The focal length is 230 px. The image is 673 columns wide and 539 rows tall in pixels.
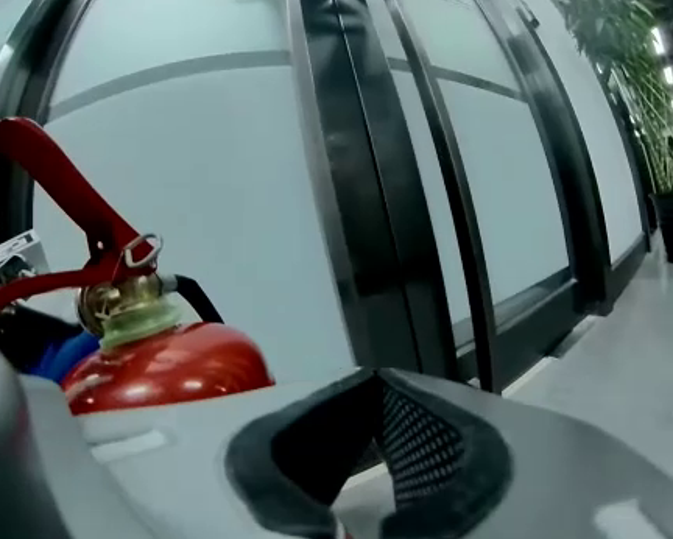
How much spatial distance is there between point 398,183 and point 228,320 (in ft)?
1.268

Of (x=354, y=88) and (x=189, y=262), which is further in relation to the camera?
(x=354, y=88)

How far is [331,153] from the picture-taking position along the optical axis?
397 mm

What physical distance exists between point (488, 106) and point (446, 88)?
160 mm

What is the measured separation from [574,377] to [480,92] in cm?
84.3

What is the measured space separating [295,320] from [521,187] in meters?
0.690

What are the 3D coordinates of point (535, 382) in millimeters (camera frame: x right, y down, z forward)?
(505, 312, 456)

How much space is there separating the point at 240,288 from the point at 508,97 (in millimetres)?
945

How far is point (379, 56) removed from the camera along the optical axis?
41.7 centimetres

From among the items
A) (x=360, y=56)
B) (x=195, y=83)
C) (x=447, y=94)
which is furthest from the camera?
(x=447, y=94)

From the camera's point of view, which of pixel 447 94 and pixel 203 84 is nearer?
pixel 203 84

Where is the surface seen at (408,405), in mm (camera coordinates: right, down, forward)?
(26, 53, 81)

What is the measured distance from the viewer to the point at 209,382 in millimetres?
105

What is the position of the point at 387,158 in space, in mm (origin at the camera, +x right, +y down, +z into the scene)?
(94, -217, 419)

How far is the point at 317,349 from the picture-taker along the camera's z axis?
404 mm

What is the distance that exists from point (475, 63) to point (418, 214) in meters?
0.616

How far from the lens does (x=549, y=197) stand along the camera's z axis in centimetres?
56.1

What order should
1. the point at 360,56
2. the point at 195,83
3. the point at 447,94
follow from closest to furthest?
the point at 195,83 → the point at 360,56 → the point at 447,94

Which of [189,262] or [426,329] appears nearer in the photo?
[189,262]

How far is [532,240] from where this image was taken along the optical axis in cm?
53.4

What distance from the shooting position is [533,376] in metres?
0.481

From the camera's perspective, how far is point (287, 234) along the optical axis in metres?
0.393

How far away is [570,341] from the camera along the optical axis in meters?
0.527
